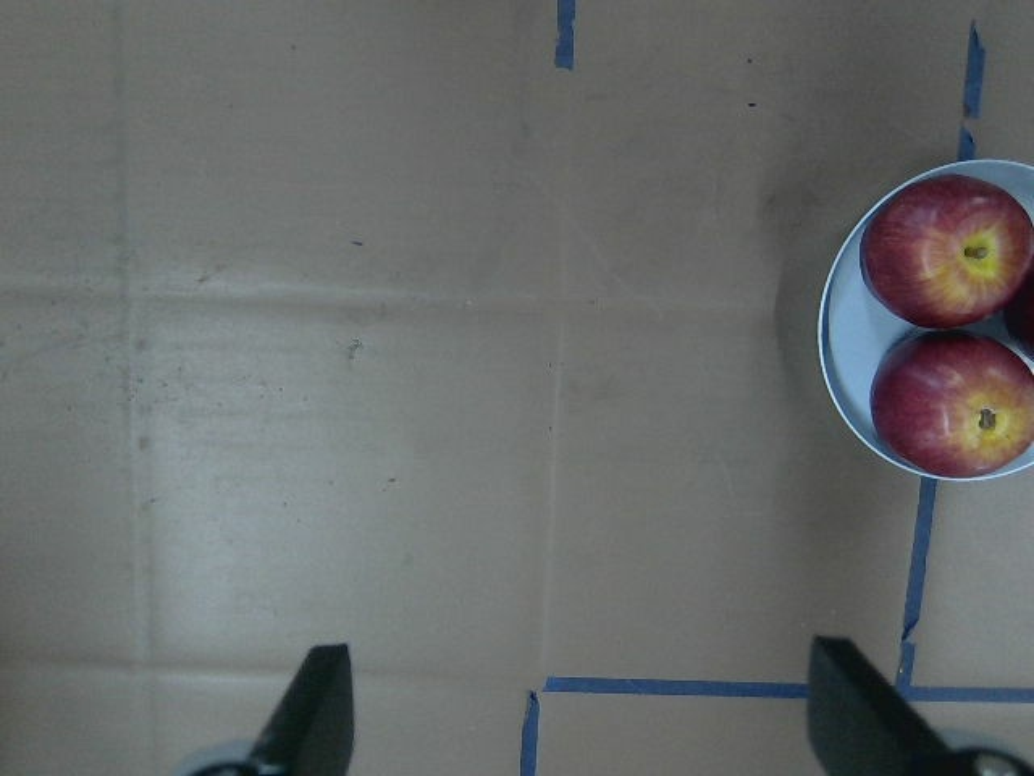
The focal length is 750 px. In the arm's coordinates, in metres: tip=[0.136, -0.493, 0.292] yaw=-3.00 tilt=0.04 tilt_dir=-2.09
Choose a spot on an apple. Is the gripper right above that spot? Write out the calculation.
Apple: at (949, 243)
Where the gripper would land: (533, 452)
Gap right in the image ≈ 0.204 m
Gap up in the image ≈ 0.110 m
Image right, in the arm's axes = (cos(yaw), sin(yaw)) = (cos(-3.00), sin(-3.00)) = (-0.990, -0.141)
Image up, in the arm's axes = (-sin(yaw), cos(yaw)) = (0.141, -0.990)
Move = gap right × image right + gap up × image up = 0.204 × (-0.990, -0.141) + 0.110 × (0.141, -0.990) = (-0.186, -0.138) m
New position = tip + move = (0.136, -0.493) + (-0.186, -0.138) = (-0.050, -0.631) m
Length of the move = √((-0.186)² + (-0.138)²) = 0.232 m
Lined up (within 0.02 m)? 0.232 ≥ 0.02, so no
